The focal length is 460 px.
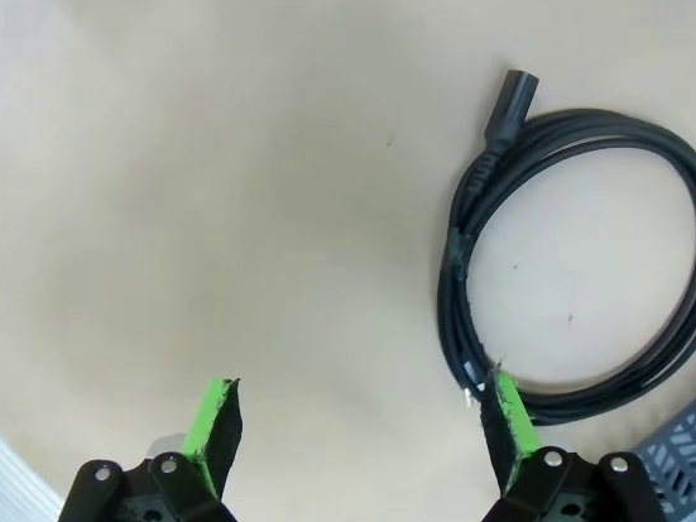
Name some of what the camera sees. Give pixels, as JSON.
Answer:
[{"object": "cable", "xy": [594, 262]}]

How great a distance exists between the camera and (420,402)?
0.771 ft

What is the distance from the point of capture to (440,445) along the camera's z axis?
24.4 centimetres

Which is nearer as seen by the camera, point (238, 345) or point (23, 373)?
point (238, 345)

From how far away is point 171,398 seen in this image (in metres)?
0.24

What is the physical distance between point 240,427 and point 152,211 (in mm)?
121

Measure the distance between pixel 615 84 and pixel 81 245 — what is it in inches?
11.20

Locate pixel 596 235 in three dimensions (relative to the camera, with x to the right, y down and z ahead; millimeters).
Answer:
(122, -12, 201)

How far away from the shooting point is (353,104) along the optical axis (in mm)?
191

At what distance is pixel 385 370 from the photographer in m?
0.23

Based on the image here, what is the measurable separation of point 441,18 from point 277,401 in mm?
209

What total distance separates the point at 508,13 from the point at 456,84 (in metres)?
0.04

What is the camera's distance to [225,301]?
0.734ft

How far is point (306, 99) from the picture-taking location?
19.2cm

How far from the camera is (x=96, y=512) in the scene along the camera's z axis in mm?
80

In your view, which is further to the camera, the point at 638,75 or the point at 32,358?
the point at 32,358

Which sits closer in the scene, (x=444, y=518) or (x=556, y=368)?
(x=556, y=368)

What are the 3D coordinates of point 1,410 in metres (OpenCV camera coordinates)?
(-0.269, 0.115, 0.267)
